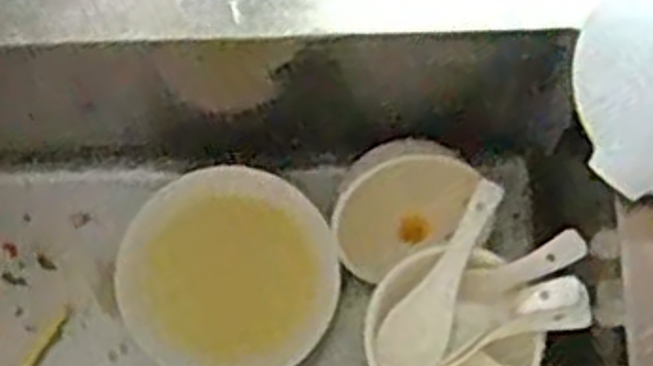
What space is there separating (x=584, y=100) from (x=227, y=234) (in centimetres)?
29.5

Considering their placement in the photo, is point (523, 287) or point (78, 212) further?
point (78, 212)

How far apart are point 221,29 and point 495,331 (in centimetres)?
25.0

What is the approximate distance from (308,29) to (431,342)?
225 millimetres

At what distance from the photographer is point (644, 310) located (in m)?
0.55

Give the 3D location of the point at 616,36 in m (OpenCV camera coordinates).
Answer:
(0.148, -0.075, 0.575)

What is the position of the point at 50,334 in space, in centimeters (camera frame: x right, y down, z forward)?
(-19.4, 10.7, 79.9)

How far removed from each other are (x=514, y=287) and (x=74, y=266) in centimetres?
32.2

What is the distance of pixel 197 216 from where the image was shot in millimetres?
773

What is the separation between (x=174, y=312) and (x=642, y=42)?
365 mm

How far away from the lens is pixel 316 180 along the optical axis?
2.605 feet

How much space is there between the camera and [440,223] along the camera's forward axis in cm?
79.4

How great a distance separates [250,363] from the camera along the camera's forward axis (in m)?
0.77

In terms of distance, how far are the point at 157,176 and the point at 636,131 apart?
0.37 metres

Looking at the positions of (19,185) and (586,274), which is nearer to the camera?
(586,274)

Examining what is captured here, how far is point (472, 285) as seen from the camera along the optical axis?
2.306 feet

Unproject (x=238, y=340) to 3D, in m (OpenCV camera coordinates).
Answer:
(-0.060, 0.108, 0.771)

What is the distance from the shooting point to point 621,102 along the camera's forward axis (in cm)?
56.7

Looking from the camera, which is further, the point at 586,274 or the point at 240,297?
the point at 240,297

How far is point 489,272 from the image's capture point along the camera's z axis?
0.70 metres

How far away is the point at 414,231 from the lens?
0.80 m
